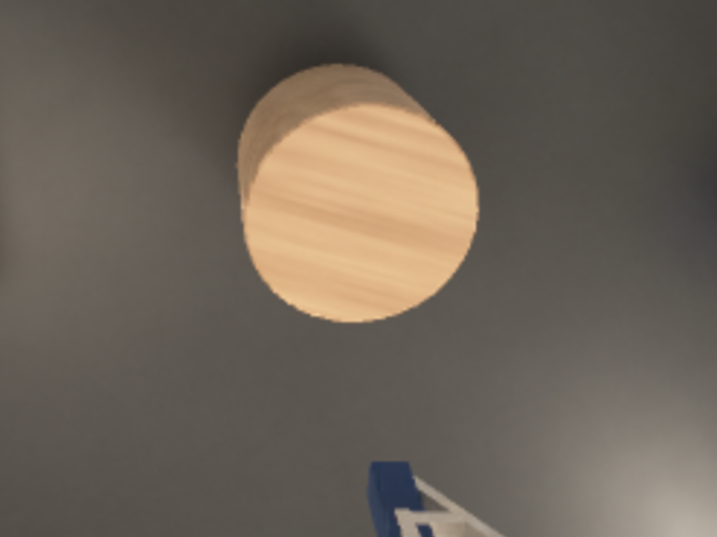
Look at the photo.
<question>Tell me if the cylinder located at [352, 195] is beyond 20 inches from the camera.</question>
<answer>no</answer>
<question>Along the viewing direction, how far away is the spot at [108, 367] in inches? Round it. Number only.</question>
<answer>10</answer>
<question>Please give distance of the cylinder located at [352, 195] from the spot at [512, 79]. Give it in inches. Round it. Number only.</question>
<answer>3</answer>
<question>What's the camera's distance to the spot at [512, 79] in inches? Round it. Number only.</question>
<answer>10</answer>
